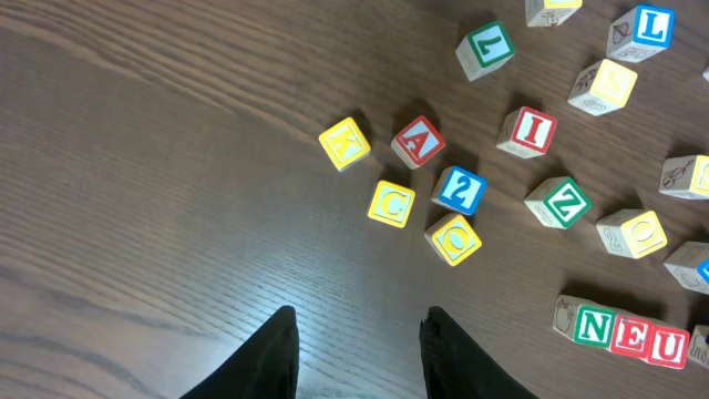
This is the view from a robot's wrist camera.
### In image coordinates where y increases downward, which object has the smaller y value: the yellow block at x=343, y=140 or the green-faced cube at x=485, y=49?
The green-faced cube.

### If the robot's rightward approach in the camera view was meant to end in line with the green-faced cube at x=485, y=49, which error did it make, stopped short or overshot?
Stopped short.

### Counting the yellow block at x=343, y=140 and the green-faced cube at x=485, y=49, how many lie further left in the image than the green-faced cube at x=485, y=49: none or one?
One.

